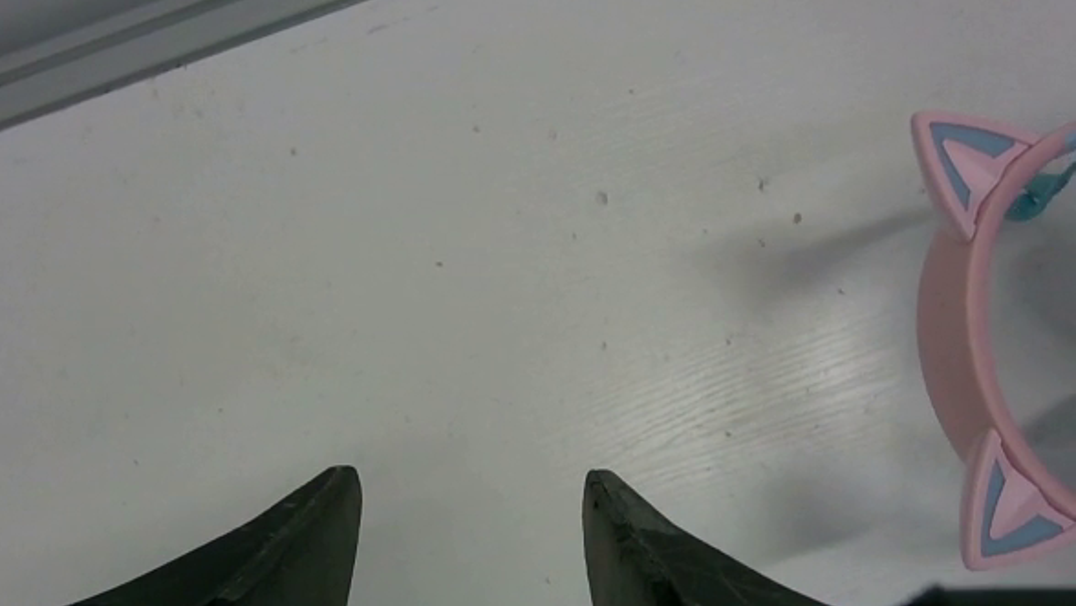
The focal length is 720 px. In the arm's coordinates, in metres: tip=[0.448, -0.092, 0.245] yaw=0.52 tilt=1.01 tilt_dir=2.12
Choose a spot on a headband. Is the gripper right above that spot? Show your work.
Headband: pixel (967, 348)
Spot straight below the gripper: (508, 490)
Error right in the image ~ 0.176 m
Error up in the image ~ 0.049 m
Image right, in the arm's axes = (cos(yaw), sin(yaw)) = (cos(0.52), sin(0.52)) = (0.868, 0.497)
Image up, in the arm's axes = (-sin(yaw), cos(yaw)) = (-0.497, 0.868)
Move = error right * image right + error up * image up = 0.176 * (0.868, 0.497) + 0.049 * (-0.497, 0.868) = (0.128, 0.130) m
New position = tip + move = (0.448, -0.092) + (0.128, 0.130) = (0.576, 0.038) m
Length of the move = sqrt(0.128**2 + 0.130**2) = 0.182 m
Lined up (within 0.02 m)? 0.182 >= 0.02, so no
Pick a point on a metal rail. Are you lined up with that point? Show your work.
Metal rail: pixel (180, 37)
Spot straight below the gripper: (508, 490)
Error right in the image ~ -0.199 m
Error up in the image ~ 0.275 m
Image right, in the arm's axes = (cos(yaw), sin(yaw)) = (cos(0.52), sin(0.52)) = (0.868, 0.497)
Image up, in the arm's axes = (-sin(yaw), cos(yaw)) = (-0.497, 0.868)
Move = error right * image right + error up * image up = -0.199 * (0.868, 0.497) + 0.275 * (-0.497, 0.868) = (-0.309, 0.140) m
New position = tip + move = (0.448, -0.092) + (-0.309, 0.140) = (0.139, 0.048) m
Length of the move = sqrt((-0.309)**2 + 0.140**2) = 0.339 m
Lined up (within 0.02 m)? 0.339 >= 0.02, so no
